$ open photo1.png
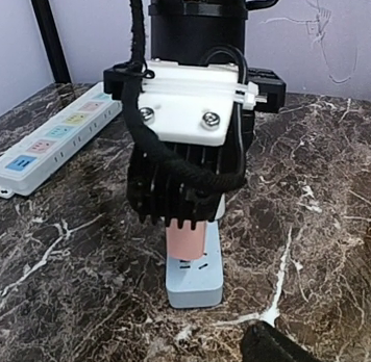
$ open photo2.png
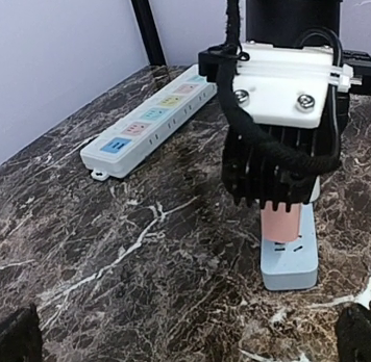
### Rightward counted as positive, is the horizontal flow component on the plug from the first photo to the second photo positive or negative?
positive

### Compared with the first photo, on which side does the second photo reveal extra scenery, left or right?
left

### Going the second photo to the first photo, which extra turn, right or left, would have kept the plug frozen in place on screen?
left

